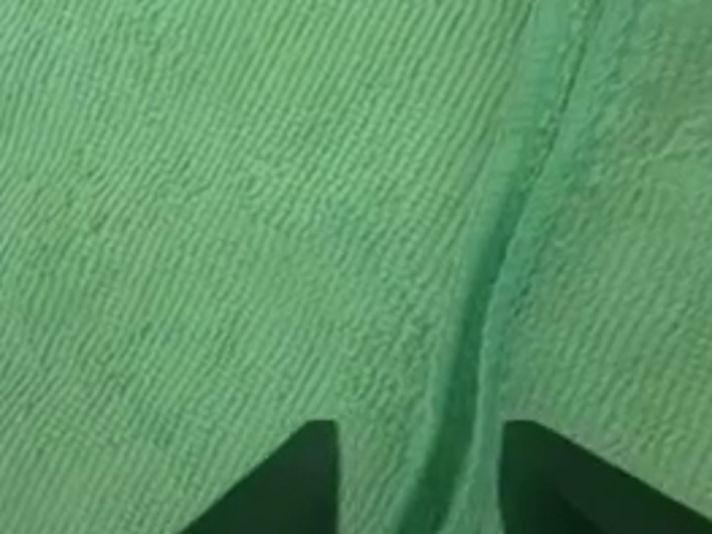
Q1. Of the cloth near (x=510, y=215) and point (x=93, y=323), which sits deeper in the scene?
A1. point (x=93, y=323)

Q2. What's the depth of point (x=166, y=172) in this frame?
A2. 16 centimeters

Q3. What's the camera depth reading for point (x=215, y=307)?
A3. 15 centimeters

